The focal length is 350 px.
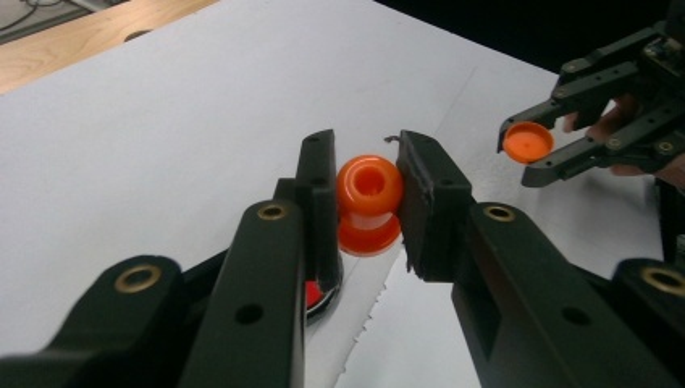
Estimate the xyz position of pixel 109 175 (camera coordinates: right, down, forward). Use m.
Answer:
(-0.158, -0.012, 0.236)

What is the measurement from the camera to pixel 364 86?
0.35 m

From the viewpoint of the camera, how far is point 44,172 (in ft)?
0.75

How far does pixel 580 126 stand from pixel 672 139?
65 millimetres

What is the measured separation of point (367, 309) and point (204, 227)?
114 millimetres

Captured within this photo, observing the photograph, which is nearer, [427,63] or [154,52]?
[154,52]

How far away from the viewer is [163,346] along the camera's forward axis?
0.05 m

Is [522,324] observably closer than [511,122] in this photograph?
Yes

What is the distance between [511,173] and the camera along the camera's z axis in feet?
1.00

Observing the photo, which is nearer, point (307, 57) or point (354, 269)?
point (354, 269)

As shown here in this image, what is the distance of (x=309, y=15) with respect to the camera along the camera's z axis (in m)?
0.43

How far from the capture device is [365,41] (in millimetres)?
412

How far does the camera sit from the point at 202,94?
307 millimetres

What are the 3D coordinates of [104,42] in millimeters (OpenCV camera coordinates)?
(-249, -158, 365)

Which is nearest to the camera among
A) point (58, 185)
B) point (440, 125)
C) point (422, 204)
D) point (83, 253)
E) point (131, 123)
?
point (422, 204)

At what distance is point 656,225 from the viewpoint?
11.55 inches

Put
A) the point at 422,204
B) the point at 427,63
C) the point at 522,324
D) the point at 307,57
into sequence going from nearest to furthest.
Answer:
the point at 522,324 → the point at 422,204 → the point at 307,57 → the point at 427,63

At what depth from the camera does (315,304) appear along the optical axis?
190mm

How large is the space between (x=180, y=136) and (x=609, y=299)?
10.95 inches

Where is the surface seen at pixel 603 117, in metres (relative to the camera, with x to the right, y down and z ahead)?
(0.189, -0.055, 0.249)

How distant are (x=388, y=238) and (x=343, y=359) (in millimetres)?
113

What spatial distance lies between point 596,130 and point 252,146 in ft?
0.83

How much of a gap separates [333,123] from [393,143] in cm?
5.5
